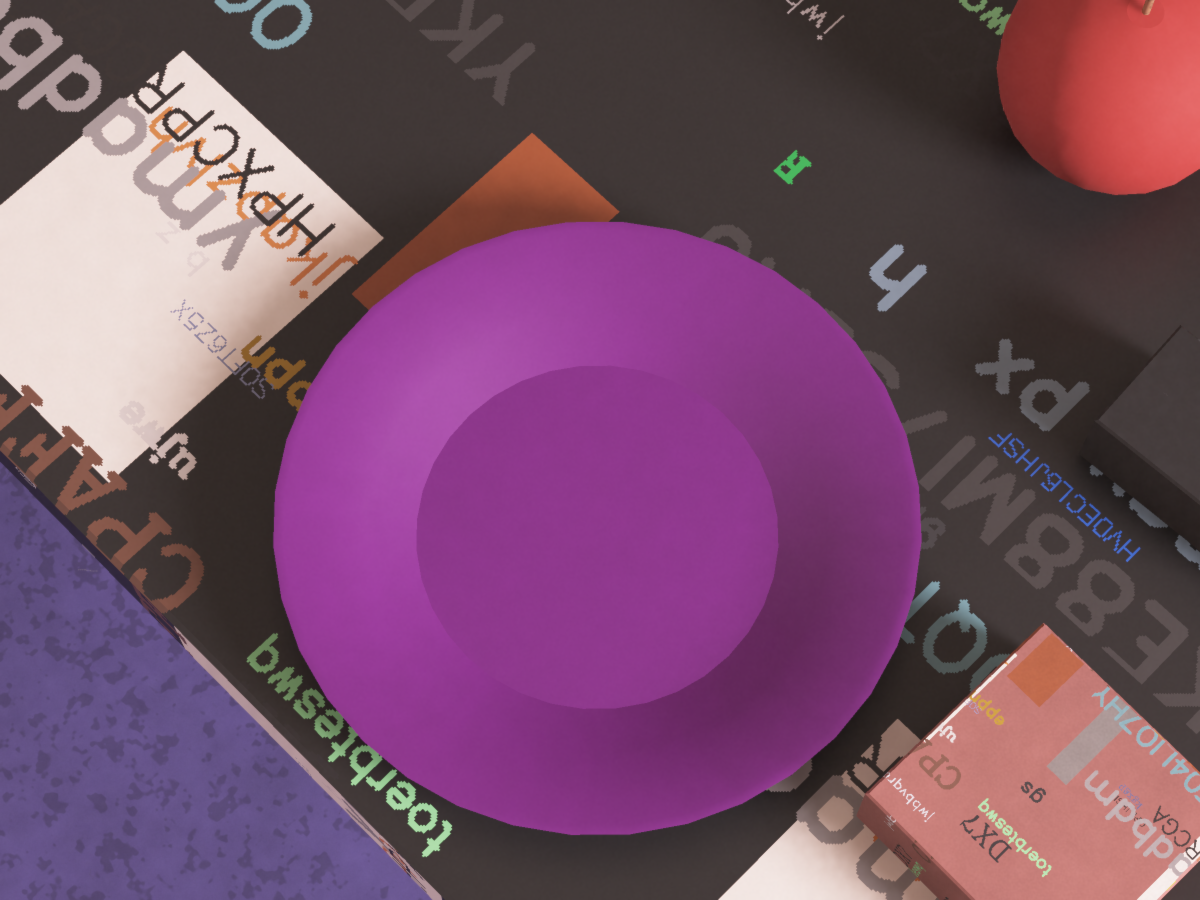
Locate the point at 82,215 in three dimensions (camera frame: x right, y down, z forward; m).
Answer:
(-0.167, -0.076, 0.897)

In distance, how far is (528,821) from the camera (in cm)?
80.8

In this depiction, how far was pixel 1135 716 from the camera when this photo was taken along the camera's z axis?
810 mm

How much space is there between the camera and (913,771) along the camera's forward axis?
2.637 ft

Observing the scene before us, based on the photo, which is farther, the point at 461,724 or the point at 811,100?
the point at 811,100

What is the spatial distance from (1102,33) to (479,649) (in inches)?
10.43

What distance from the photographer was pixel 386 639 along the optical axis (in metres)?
0.837

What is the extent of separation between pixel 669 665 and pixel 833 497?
72 mm

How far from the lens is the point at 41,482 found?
34.09 inches

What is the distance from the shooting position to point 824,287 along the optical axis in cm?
88.9

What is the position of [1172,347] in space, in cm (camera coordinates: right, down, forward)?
(17.5, -3.1, 84.9)

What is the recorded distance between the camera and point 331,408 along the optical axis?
0.855 metres

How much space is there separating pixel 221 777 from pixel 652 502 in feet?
2.523

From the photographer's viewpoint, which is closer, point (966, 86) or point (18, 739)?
point (966, 86)

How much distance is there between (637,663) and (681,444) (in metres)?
0.072

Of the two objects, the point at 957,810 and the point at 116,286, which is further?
the point at 116,286

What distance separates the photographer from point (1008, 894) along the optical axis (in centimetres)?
79.2
